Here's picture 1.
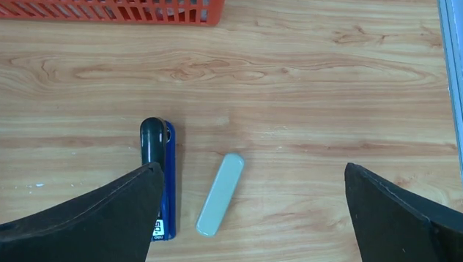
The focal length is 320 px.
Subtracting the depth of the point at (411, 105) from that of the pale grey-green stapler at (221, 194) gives -0.082m.
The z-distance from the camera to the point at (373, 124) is 0.446m.
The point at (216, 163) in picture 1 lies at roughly 0.424m from the camera.
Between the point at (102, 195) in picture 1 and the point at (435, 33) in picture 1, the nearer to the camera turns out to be the point at (102, 195) in picture 1.
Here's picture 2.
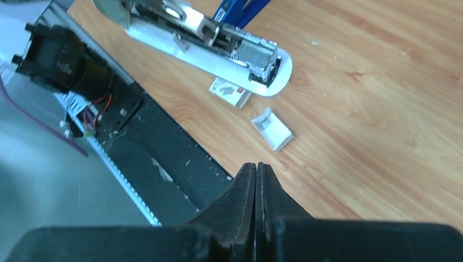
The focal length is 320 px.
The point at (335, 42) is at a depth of 0.412m.
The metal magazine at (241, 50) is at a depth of 0.161m.
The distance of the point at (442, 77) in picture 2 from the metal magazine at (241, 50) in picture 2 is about 0.299m.
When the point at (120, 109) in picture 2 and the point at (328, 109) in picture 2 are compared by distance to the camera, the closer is the point at (328, 109) in picture 2.
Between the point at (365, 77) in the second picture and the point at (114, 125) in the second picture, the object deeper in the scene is the point at (114, 125) in the second picture.
